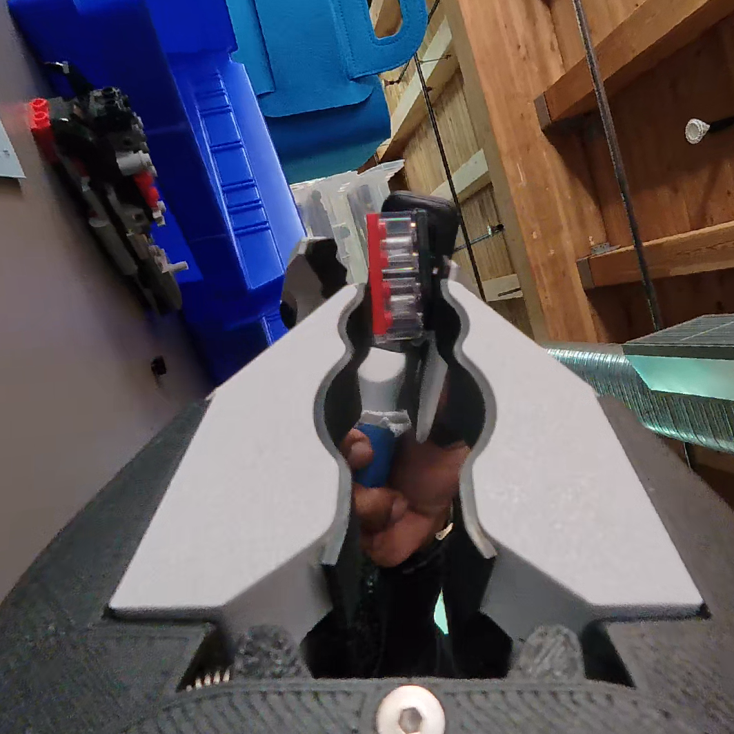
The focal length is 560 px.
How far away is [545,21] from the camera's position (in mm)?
3945

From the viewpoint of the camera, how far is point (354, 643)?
27.3 cm

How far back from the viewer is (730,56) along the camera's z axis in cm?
265.0

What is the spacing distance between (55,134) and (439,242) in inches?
7.30

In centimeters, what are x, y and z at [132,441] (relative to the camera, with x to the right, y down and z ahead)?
(-8.5, 2.7, 21.3)

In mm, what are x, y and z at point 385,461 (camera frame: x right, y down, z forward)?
(10, 43, 259)

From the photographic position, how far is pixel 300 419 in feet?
0.30

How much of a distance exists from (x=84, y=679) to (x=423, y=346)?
7.87 inches

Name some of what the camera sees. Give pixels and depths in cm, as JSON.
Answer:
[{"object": "small red-and-black lego sub-assembly", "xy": [402, 285], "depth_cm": 14.3}]

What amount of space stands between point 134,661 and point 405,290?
102 mm

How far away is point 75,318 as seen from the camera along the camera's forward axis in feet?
0.63

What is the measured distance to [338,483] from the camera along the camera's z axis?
0.264 ft

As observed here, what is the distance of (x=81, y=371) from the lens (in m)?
0.18

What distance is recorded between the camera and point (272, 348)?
109 millimetres
